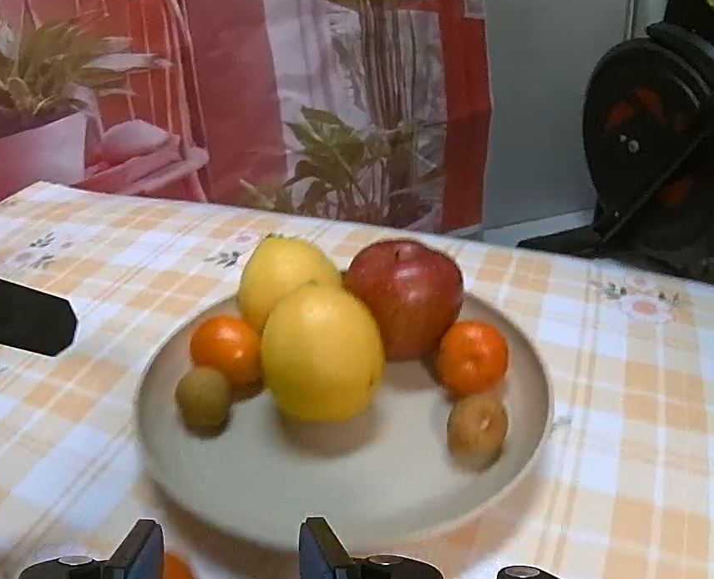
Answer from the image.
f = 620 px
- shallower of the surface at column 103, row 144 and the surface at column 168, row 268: The surface at column 168, row 268
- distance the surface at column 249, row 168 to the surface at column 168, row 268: 42.8 centimetres
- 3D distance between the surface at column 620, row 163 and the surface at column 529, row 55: 31.3 centimetres
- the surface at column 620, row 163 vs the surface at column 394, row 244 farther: The surface at column 620, row 163
